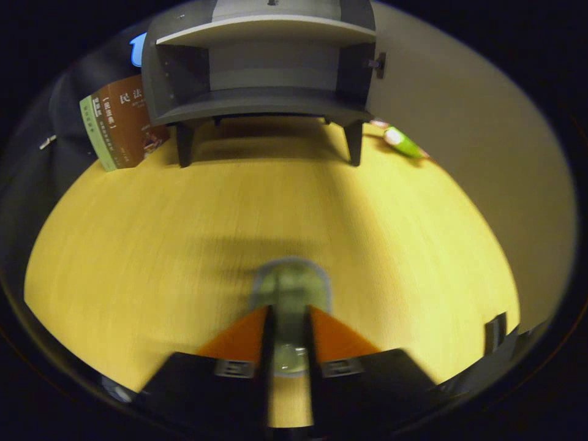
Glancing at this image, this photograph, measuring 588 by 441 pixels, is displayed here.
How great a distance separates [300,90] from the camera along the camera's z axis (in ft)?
1.291

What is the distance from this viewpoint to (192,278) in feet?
0.659

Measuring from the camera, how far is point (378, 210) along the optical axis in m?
0.294

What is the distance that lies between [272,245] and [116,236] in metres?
0.260

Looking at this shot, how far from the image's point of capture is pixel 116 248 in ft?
0.699

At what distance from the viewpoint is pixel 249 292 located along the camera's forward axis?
0.640 ft

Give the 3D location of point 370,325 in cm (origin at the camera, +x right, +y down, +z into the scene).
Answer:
(8.2, 12.5, 17.3)

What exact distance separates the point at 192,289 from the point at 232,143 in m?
0.379

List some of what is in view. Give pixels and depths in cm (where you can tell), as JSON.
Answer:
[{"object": "yellow wooden table", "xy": [136, 245], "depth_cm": 22.3}, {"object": "grey cabinet", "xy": [258, 67]}, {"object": "small knob", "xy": [378, 63]}]

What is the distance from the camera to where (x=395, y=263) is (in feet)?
0.751

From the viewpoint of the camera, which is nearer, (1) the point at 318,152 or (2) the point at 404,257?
(2) the point at 404,257

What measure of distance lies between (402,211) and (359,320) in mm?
213

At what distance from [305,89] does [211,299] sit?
1.851 ft

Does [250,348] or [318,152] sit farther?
[318,152]

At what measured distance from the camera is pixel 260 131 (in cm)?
47.8

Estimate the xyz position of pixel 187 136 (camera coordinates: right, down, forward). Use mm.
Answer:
(-210, -197, 330)

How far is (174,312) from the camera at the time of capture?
16.9cm

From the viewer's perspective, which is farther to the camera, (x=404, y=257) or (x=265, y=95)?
(x=265, y=95)
